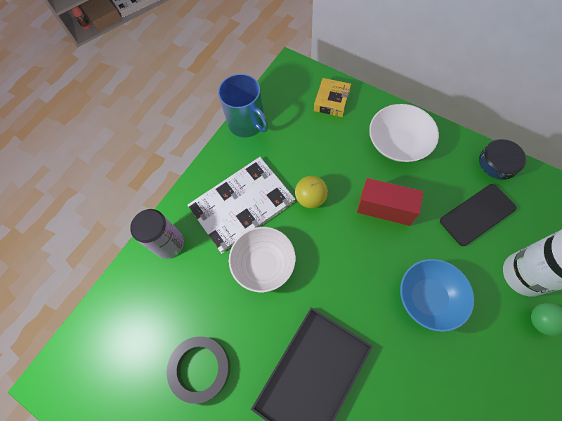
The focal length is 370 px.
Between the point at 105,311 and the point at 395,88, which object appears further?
the point at 395,88

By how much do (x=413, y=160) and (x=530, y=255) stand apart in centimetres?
27.8

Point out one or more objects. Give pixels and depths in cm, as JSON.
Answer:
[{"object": "block", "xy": [390, 202], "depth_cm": 72.5}, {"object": "phone", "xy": [478, 215], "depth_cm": 77.1}, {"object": "can", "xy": [502, 159], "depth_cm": 78.6}]

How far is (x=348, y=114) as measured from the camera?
889 millimetres

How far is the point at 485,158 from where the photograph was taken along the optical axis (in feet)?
2.607

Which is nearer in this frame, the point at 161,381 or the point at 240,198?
the point at 161,381

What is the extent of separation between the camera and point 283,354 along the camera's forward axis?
68.1 centimetres

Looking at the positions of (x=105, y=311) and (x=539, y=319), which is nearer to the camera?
(x=539, y=319)

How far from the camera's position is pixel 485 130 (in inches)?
41.43

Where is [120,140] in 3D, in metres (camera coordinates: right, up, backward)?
(-0.711, 0.309, -1.650)

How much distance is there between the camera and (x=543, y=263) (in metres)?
0.613

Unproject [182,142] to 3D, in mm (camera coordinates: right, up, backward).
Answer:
(-432, 296, -1630)

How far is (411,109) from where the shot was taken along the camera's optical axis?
0.845 m

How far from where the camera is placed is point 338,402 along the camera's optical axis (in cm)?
66.1

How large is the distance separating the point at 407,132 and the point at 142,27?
1.628 metres

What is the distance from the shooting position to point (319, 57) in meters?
1.179

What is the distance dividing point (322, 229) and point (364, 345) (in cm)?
24.1

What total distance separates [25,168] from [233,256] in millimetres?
1376
